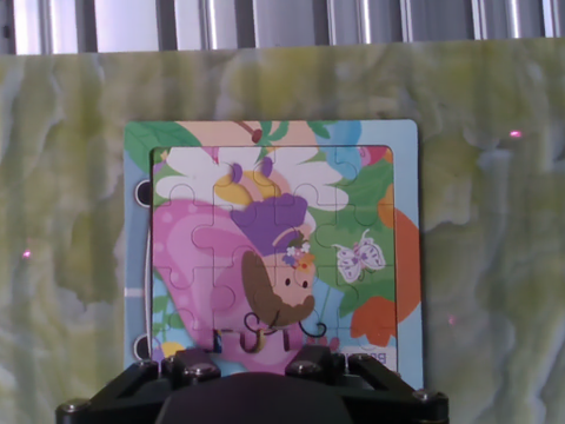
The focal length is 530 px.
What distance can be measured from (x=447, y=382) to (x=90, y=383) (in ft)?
0.598

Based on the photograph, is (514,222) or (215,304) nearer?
(215,304)

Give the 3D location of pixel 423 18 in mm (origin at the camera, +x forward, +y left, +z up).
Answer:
(286, -75, 103)

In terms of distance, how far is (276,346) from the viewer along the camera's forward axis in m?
0.268

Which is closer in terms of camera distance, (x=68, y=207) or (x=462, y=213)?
(x=68, y=207)

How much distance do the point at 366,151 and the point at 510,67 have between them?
9.1cm

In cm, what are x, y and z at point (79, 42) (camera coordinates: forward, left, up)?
(26.8, 10.4, 8.6)

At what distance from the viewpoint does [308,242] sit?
0.271 meters

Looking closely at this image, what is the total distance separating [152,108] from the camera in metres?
0.268

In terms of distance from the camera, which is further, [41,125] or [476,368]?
[476,368]

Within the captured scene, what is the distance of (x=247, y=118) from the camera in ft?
0.896

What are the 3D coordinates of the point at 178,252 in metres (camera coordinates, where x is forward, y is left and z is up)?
(0.263, 0.052, -0.020)

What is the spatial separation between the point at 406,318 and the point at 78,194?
0.178 metres

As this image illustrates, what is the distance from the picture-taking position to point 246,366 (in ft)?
0.875

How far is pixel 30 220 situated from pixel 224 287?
0.102 meters

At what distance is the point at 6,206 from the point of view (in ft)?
0.850

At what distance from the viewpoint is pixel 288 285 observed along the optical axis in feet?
0.884

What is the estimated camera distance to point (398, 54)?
0.282 metres

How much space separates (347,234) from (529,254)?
0.321 ft

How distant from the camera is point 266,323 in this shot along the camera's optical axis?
268mm

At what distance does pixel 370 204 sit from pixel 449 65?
0.085 meters
